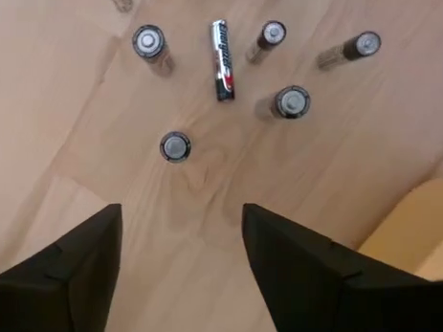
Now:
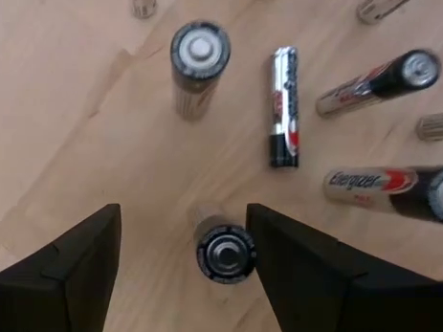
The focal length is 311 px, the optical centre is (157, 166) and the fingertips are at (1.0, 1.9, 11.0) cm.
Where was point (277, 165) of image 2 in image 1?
[221, 99]
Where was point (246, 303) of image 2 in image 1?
[213, 189]
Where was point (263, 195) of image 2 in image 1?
[215, 120]
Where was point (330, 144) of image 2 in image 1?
[257, 81]
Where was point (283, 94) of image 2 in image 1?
[219, 52]
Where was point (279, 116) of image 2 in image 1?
[219, 67]
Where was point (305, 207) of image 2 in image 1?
[243, 125]
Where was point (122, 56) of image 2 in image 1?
[114, 40]
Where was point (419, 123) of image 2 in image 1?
[317, 58]
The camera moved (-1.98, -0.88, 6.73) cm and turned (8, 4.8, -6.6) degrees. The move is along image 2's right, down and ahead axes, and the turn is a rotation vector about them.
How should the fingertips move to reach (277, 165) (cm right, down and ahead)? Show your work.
Match in image 1: (221, 99)
Lens distortion: small
With the camera's turn undone = (221, 99) rotated by (-8, -4.8, 6.6) degrees = (198, 150)
Shift in x = 198 - 277 = -79 px
Pixels from centre = 198 - 157 = 41 px
Depth = (focal length × move right - pixels from centre × move ahead) / shift = (311 × (-1.98) - 41 × 6.73) / (-79) = (-615.78 - 275.93) / (-79) = -891.71 / (-79) = 11.3 cm
Right of the camera = (x - centre x) × depth / focal length = (277 - 157) × 11.3 / 311 = 4.4 cm
Down from the camera = (y - centre y) × depth / focal length = (165 - 166) × 11.3 / 311 = 0.0 cm
From the fingertips = (right, down, depth) - fingertips = (4.4, 0.0, 11.3) - (1.0, 1.9, 11.0) = (3.4, -1.9, 0.3) cm
Is that point where the fingertips would close? maybe
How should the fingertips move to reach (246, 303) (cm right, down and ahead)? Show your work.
Match in image 1: (213, 189)
Lens distortion: small
With the camera's turn undone = (213, 189) rotated by (-8, -4.8, 6.6) degrees = (182, 238)
Shift in y = 238 - 303 = -65 px
Pixels from centre = 238 - 166 = 72 px
Depth = (focal length × move down - pixels from centre × move ahead) / shift = (311 × (-0.88) - 72 × 6.73) / (-65) = (-273.68 - 484.56) / (-65) = -758.24 / (-65) = 11.7 cm
Right of the camera = (x - centre x) × depth / focal length = (246 - 157) × 11.7 / 311 = 3.3 cm
Down from the camera = (y - centre y) × depth / focal length = (303 - 166) × 11.7 / 311 = 5.2 cm
From the fingertips = (right, down, depth) - fingertips = (3.3, 5.2, 11.7) - (1.0, 1.9, 11.0) = (2.3, 3.3, 0.7) cm
Is that point where the fingertips would close? no
